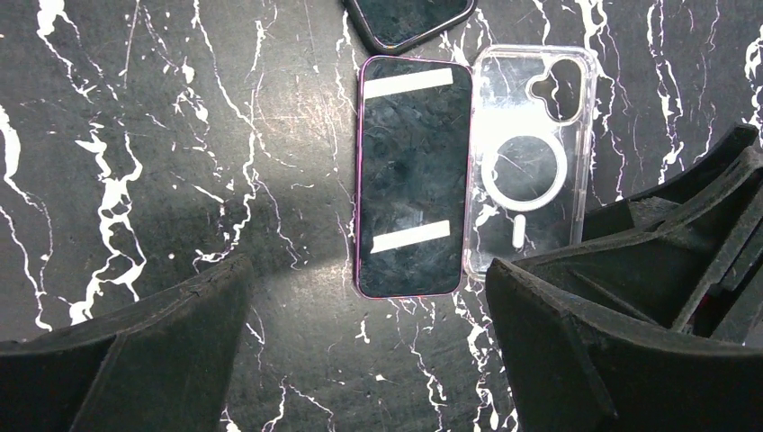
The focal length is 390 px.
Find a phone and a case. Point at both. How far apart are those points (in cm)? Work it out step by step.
Phone: at (414, 92), depth ~ 23.4 cm
Case: at (531, 146), depth ~ 26.5 cm
Difference across the image ~ 8.7 cm
Depth difference = 26.5 - 23.4 = 3.1 cm
Total distance = sqrt(difference across the image**2 + depth difference**2) = sqrt(8.7**2 + 3.1**2) = 9.2 cm
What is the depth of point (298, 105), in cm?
22.5
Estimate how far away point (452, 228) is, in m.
0.255
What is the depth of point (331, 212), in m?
0.237
